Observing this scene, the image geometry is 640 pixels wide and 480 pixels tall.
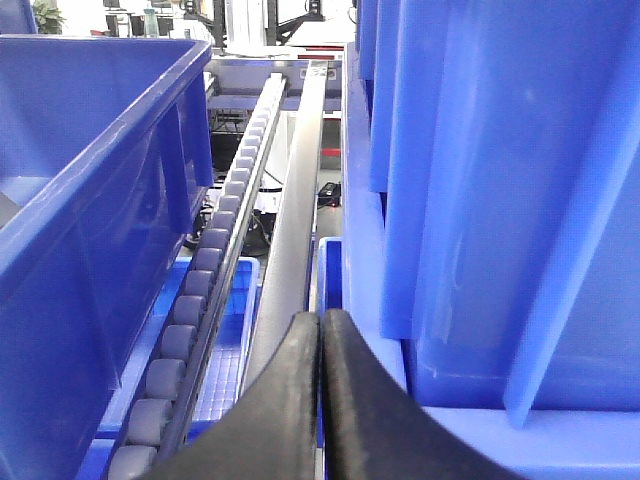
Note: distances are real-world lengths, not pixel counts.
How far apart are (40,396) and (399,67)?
9.40 inches

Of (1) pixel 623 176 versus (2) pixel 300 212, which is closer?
(1) pixel 623 176

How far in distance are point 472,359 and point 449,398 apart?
1.6 cm

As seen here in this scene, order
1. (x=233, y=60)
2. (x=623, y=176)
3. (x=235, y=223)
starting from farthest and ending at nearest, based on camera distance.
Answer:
(x=233, y=60)
(x=235, y=223)
(x=623, y=176)

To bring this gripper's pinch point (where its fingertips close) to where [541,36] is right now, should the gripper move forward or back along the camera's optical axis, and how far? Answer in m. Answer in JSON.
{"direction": "back", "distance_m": 0.021}

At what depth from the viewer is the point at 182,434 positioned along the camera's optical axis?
0.34m

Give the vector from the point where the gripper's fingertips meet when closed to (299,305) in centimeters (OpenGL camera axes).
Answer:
(-1.7, -3.8, -28.7)

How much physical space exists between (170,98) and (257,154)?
0.23 meters

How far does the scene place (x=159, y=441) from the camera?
0.32 m

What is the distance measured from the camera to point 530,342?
0.13 m

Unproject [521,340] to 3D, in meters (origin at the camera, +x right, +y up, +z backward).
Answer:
(0.056, -0.033, -0.138)

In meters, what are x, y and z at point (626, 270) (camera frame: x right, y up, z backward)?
(0.074, -0.011, -0.120)

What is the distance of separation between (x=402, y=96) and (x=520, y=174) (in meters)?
0.04

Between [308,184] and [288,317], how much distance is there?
0.765ft

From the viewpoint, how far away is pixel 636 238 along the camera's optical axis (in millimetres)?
115

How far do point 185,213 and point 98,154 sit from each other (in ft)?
0.73

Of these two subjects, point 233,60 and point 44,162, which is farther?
point 233,60

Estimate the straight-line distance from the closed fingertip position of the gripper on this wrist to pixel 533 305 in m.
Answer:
0.06

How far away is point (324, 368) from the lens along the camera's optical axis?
0.327ft

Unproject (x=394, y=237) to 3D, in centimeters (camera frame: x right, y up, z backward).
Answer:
(2.4, -0.5, -15.9)

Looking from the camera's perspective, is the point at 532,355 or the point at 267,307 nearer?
the point at 532,355

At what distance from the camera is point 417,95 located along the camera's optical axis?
0.440 ft

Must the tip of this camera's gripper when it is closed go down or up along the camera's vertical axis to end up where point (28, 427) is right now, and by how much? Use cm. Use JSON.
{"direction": "down", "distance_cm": 7.1}

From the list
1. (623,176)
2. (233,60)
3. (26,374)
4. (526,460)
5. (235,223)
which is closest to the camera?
(623,176)

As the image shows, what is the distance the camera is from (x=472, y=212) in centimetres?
12.5

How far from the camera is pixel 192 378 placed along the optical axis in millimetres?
390

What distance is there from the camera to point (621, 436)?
0.14 meters
